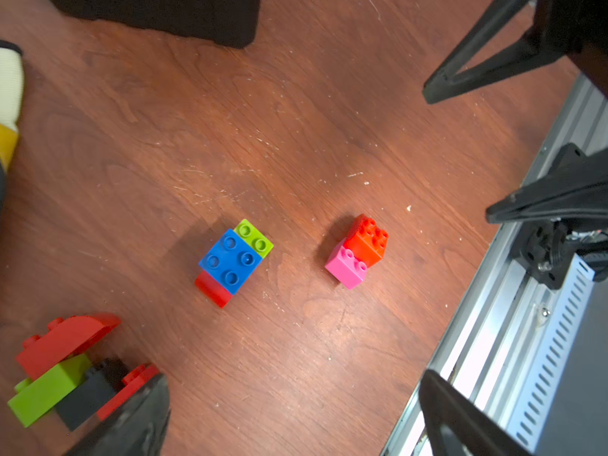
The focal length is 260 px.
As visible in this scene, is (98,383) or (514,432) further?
(514,432)

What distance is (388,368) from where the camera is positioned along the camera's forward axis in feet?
0.817

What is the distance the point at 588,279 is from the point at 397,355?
0.969 feet

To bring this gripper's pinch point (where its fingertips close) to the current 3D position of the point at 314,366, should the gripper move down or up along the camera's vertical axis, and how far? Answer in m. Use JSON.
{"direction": "down", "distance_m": 0.066}

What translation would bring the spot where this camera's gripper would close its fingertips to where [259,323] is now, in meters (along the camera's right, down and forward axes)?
(-0.038, 0.028, 0.133)

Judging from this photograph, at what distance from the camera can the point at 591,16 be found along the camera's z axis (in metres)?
0.142

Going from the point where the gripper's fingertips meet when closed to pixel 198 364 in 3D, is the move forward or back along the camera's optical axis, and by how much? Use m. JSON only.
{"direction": "forward", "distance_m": 0.114}

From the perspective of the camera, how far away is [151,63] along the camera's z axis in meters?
0.249

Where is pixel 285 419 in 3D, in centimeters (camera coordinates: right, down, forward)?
(-1.6, 15.5, 21.7)

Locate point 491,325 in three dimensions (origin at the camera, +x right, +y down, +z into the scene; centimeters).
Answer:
(21.0, 10.2, 29.0)

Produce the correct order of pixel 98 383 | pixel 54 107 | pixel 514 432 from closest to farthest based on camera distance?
pixel 98 383 → pixel 54 107 → pixel 514 432

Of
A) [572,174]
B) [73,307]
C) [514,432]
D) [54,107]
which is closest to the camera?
[572,174]

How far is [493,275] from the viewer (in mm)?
305

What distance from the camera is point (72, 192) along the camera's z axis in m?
0.208

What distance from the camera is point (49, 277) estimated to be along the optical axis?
192mm

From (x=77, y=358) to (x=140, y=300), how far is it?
5.1 cm

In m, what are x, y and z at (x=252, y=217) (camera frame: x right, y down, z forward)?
(-0.050, -0.009, 0.244)

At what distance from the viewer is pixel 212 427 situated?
20.1 cm

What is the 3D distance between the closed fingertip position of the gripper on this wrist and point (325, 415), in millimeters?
170

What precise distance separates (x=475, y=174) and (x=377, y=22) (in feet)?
0.727

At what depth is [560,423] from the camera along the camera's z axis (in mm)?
281

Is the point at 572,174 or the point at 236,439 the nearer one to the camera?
the point at 572,174

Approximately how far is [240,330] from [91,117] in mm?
222

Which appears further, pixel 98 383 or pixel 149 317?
pixel 149 317

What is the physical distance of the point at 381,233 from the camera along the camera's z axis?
238 mm

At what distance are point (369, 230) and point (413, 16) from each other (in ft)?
1.024

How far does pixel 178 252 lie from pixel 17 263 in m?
0.114
